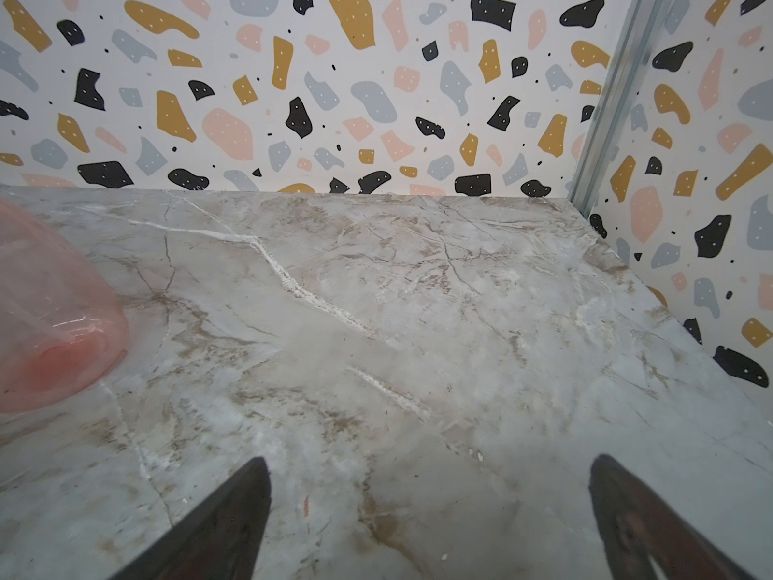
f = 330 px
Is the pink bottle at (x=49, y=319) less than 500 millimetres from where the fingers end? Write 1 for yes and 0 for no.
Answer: 1
